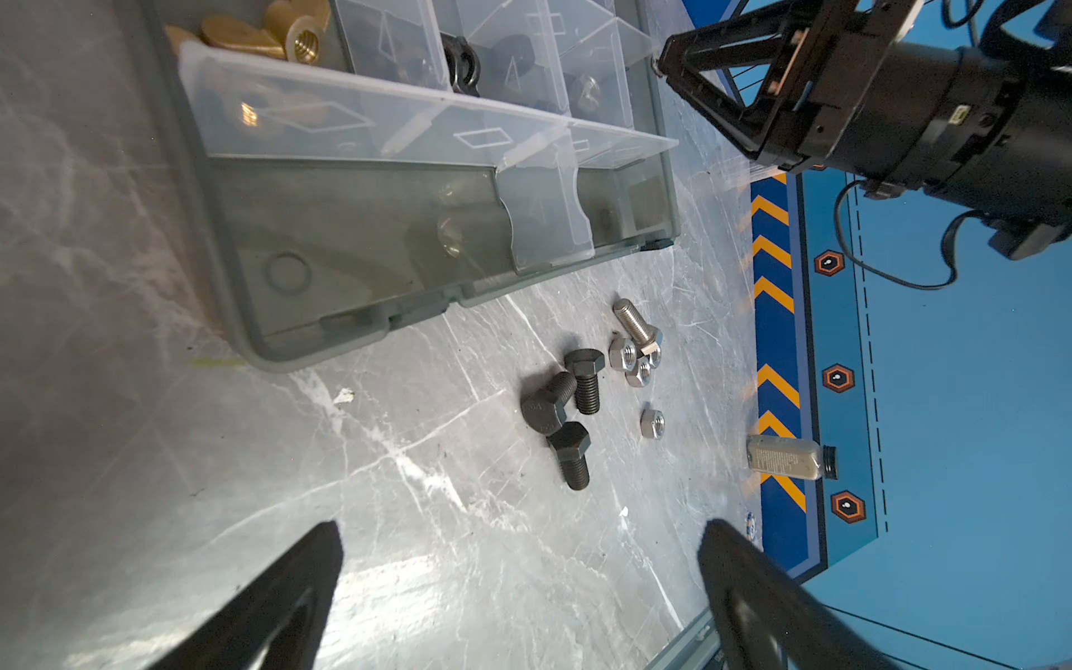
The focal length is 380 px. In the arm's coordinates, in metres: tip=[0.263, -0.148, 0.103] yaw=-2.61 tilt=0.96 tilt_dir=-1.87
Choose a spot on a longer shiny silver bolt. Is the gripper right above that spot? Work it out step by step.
Longer shiny silver bolt: pixel (635, 322)
Where the gripper would land: (356, 479)
Gap right in the picture ≈ 0.221 m
Gap up in the picture ≈ 0.082 m
Picture right, in the arm's axes = (cos(yaw), sin(yaw)) = (cos(-2.61), sin(-2.61)) = (-0.862, -0.507)
Picture up, in the arm's axes = (-sin(yaw), cos(yaw)) = (0.507, -0.862)
Move = gap right · picture right + gap up · picture up = 0.221 · (-0.862, -0.507) + 0.082 · (0.507, -0.862) = (-0.149, -0.183) m
New position = tip + move = (0.263, -0.148) + (-0.149, -0.183) = (0.114, -0.331) m
Distance to move = √((-0.149)² + (-0.183)²) = 0.236 m
Lined up (within 0.02 m)? 0.236 ≥ 0.02, so no
